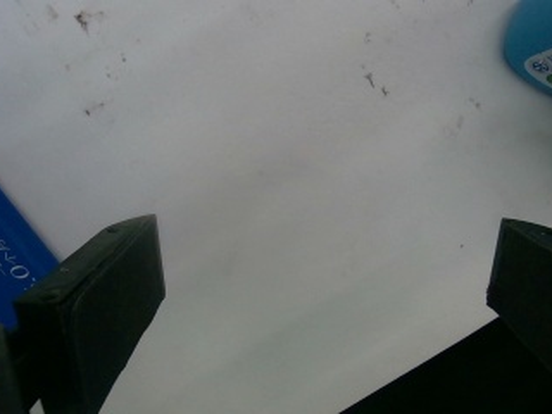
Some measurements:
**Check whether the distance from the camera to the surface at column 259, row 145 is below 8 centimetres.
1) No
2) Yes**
1) No

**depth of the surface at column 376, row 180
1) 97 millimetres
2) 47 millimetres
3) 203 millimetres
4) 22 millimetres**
3) 203 millimetres

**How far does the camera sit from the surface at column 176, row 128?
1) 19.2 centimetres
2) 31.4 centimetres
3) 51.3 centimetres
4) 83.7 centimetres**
1) 19.2 centimetres

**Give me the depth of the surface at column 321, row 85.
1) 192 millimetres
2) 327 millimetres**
1) 192 millimetres

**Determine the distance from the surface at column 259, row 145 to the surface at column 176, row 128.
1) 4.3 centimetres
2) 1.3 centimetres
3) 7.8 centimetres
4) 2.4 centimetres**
1) 4.3 centimetres

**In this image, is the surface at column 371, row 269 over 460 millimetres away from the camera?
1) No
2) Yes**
1) No

